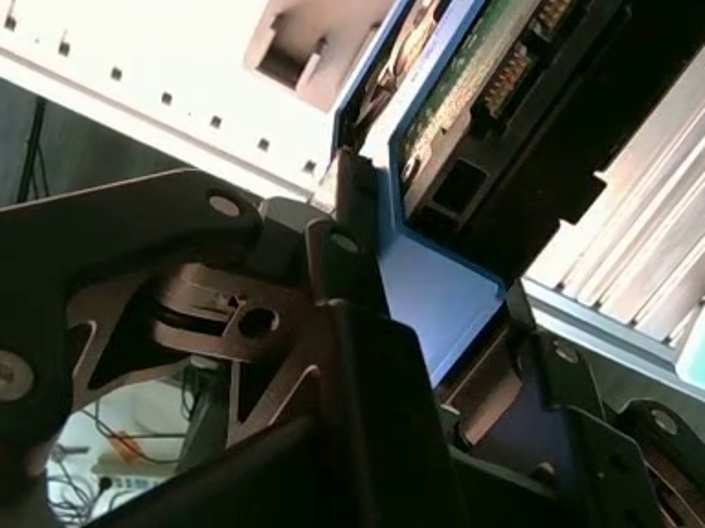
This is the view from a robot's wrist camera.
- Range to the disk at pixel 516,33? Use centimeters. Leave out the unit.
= 12.1
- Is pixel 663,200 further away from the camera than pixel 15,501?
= yep
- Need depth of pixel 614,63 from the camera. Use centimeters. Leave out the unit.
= 11.7
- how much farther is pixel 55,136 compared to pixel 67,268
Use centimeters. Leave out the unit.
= 130.7
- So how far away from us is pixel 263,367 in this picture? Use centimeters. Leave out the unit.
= 11.2
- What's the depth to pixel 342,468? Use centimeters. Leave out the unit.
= 7.6
